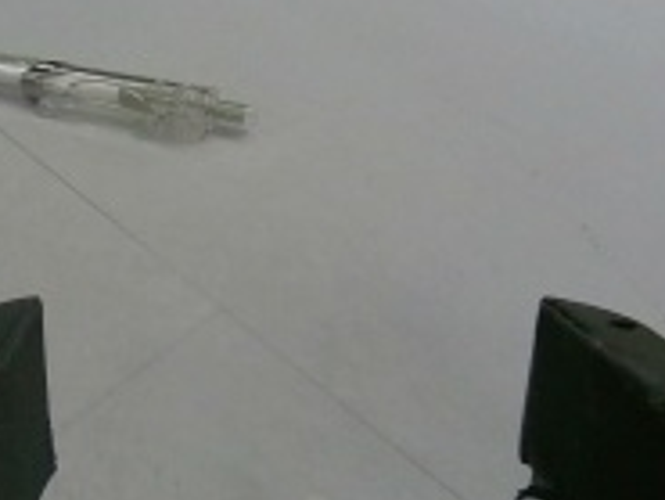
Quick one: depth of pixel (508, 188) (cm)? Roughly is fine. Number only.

22

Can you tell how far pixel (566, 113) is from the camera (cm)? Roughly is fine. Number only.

25

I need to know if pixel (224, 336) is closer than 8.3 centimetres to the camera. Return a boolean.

False

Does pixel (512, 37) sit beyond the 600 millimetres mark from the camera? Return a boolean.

False

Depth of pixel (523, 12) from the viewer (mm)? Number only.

289

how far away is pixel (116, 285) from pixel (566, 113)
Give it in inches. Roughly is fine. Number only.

6

